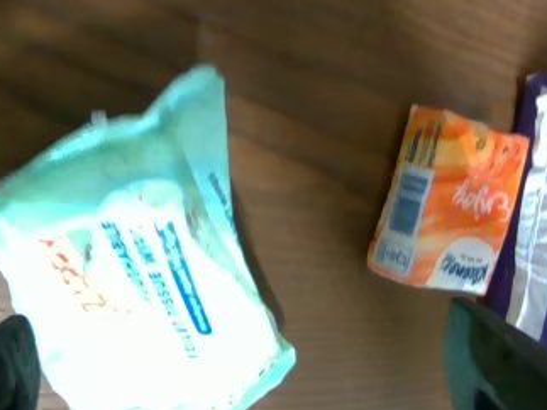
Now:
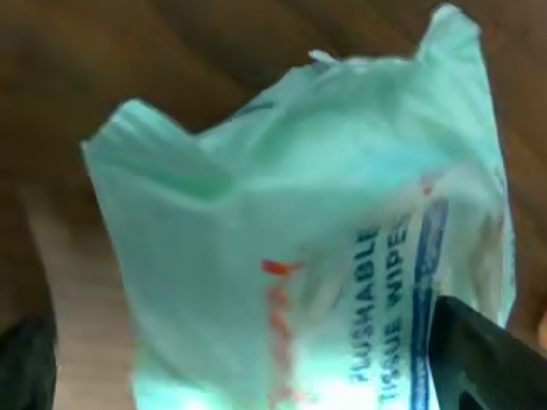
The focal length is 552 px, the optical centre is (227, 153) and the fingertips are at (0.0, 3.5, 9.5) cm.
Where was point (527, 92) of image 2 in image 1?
[301, 92]
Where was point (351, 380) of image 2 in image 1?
[140, 300]
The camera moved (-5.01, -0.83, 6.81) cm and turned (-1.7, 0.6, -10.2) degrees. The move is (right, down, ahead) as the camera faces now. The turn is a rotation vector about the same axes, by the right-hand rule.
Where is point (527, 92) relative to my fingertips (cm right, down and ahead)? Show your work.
In image 1: (301, 92)
Lens distortion: small
Corrected for the turn = (301, 92) rotated by (1.7, -0.6, 10.2) degrees = (306, 89)
Disparity in x = 306 - 527 = -221 px
Pixels from centre = 306 - 227 = 79 px
Depth = (focal length * move right - pixels from centre * move ahead) / disparity = (552 * (-5.01) - 79 * 6.81) / (-221) = (-2765.52 - 537.99) / (-221) = -3303.51 / (-221) = 14.9 cm
Right of the camera = (x - centre x) * depth / focal length = (527 - 227) * 14.9 / 552 = 8.1 cm
Down from the camera = (y - centre y) * depth / focal length = (92 - 153) * 14.9 / 552 = -1.6 cm
From the fingertips = (right, down, depth) - fingertips = (8.1, -1.6, 14.9) - (0.0, 3.5, 9.5) = (8.1, -5.1, 5.4) cm
Between the fingers? no
